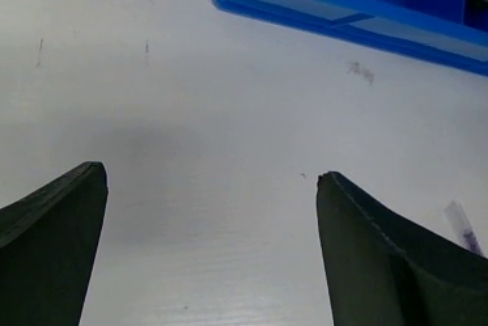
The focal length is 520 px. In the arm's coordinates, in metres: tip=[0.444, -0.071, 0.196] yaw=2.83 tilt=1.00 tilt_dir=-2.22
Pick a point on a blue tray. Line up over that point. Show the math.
Blue tray: at (347, 3)
Going straight down, the gripper lands at: (81, 155)
Offset right in the image: about 0.128 m
Offset up in the image: about 0.089 m
Image right, in the arm's axes = (cos(yaw), sin(yaw)) = (cos(2.83), sin(2.83)) = (-0.952, 0.307)
Image up, in the arm's axes = (-sin(yaw), cos(yaw)) = (-0.307, -0.952)
Move = offset right * image right + offset up * image up = 0.128 * (-0.952, 0.307) + 0.089 * (-0.307, -0.952) = (-0.149, -0.045) m
Target = tip + move = (0.444, -0.071) + (-0.149, -0.045) = (0.295, -0.116) m
Distance to move = sqrt((-0.149)^2 + (-0.045)^2) = 0.156 m
Lined up before the move (within 0.02 m)? 0.156 >= 0.02, so no
